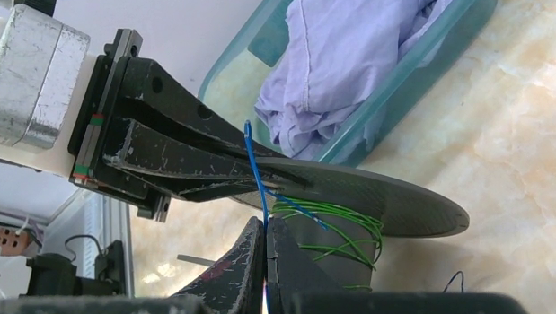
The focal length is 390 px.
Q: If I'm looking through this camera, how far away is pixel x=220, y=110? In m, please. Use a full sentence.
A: The distance from the camera to pixel x=220, y=110 is 0.53 m.
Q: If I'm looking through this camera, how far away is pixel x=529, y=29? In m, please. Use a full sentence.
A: The distance from the camera to pixel x=529, y=29 is 0.36 m.
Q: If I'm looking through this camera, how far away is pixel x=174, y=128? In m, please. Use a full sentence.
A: The distance from the camera to pixel x=174, y=128 is 0.20 m.
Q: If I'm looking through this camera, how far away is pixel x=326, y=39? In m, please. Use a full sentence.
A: The distance from the camera to pixel x=326, y=39 is 0.39 m.
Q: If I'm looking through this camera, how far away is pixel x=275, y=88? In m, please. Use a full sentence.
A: The distance from the camera to pixel x=275, y=88 is 0.48 m.
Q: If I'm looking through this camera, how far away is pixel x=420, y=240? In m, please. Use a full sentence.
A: The distance from the camera to pixel x=420, y=240 is 0.35 m.
